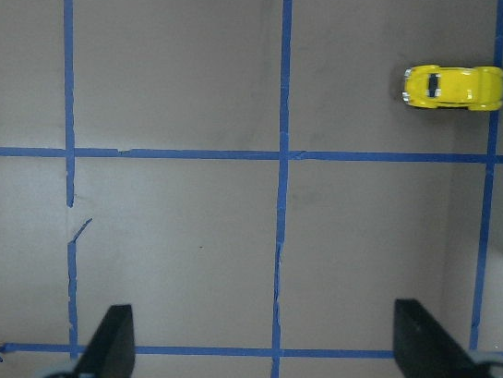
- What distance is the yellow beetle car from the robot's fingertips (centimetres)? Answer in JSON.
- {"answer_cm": 38.9}
